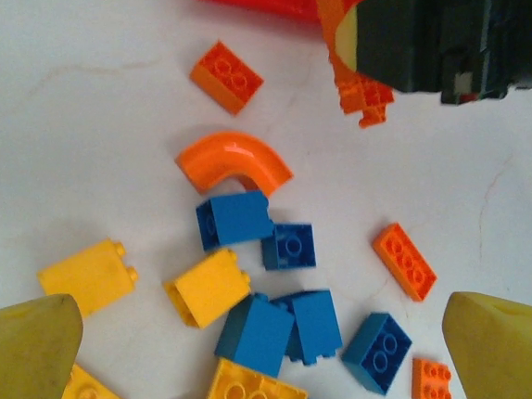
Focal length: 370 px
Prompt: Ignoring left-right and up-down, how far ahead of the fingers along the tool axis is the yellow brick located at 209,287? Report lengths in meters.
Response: Estimated 0.095 m.

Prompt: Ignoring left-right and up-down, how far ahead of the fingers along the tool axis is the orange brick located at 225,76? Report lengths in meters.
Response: Estimated 0.211 m.

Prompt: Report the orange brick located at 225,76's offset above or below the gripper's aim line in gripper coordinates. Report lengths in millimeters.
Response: The up/down move of the end effector in its own frame that lines it up with the orange brick located at 225,76 is 21 mm up.

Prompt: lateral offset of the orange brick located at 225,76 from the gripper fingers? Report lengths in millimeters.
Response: For the orange brick located at 225,76: 26 mm left.

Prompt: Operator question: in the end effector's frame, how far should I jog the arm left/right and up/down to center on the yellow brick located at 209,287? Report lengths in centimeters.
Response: To center the yellow brick located at 209,287 on the tool axis, the gripper moves 2.9 cm left and 7.9 cm down.

